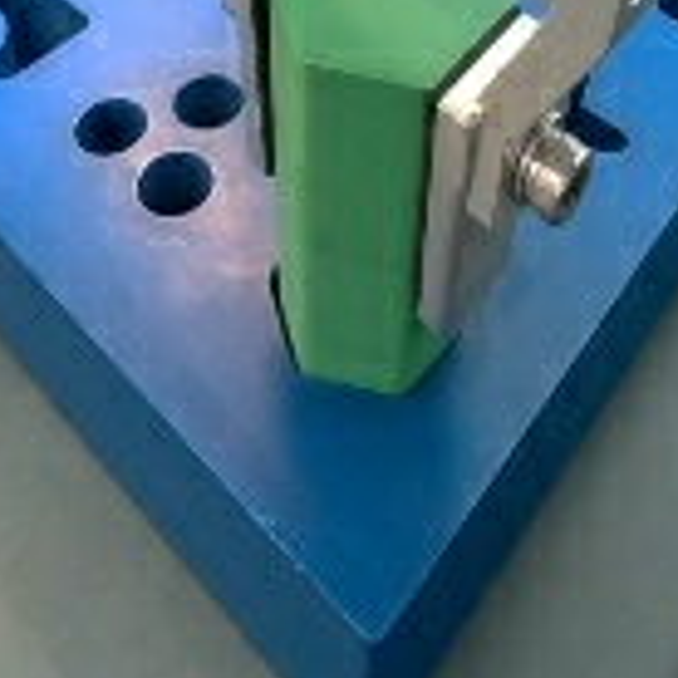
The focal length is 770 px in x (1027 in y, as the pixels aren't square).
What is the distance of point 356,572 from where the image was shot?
0.434 ft

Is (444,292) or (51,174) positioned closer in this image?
(444,292)

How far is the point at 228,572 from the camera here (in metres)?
0.16

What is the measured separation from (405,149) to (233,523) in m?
0.06

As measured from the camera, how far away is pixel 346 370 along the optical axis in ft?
0.49

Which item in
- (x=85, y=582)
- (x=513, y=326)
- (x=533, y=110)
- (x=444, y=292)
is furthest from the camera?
(x=85, y=582)

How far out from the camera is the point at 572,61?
0.10 m

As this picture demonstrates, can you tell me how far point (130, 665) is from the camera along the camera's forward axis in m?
0.17

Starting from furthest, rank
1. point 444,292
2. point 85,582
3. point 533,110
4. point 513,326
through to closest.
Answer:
point 85,582, point 513,326, point 444,292, point 533,110

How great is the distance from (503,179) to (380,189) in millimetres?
20

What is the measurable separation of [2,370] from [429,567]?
143mm

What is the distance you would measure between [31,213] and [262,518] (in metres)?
0.09

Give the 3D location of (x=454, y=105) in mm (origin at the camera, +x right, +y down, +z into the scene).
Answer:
(17, -25, 111)

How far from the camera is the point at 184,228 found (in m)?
0.18

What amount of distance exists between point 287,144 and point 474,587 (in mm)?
84

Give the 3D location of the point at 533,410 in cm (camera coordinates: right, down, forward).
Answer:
(3.8, 1.1, 15.1)

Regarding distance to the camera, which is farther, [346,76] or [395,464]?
[395,464]

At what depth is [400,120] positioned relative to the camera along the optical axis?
115mm

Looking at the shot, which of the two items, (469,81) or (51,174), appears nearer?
(469,81)

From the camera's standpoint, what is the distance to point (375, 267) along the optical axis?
0.439 ft

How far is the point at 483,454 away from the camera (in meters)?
0.15

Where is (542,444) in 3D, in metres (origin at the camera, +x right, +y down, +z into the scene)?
(0.044, 0.017, 0.166)

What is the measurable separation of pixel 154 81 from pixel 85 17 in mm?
36
